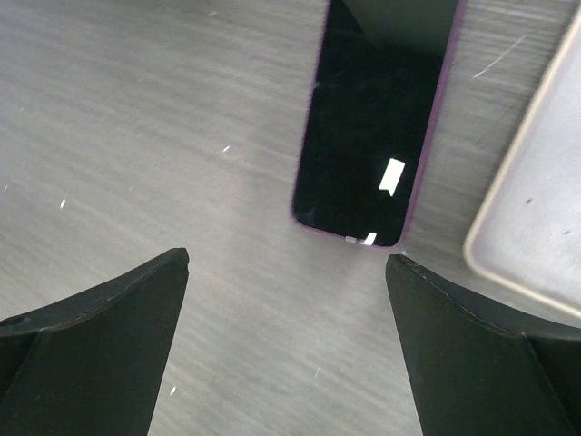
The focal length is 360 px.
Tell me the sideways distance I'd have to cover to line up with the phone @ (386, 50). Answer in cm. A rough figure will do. right: 5
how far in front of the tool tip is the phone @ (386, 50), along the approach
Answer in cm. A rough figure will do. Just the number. 11
